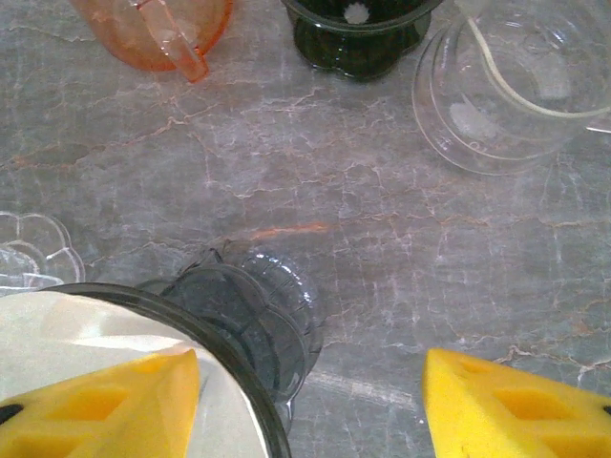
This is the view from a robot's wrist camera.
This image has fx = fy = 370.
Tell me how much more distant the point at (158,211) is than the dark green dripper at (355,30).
0.089m.

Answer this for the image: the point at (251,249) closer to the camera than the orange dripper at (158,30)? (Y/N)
N.

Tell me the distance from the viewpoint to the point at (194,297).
0.166m.

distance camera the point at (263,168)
0.266m.

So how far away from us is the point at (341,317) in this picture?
0.263m.

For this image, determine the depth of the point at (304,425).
0.267m.

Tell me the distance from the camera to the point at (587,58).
0.246m.

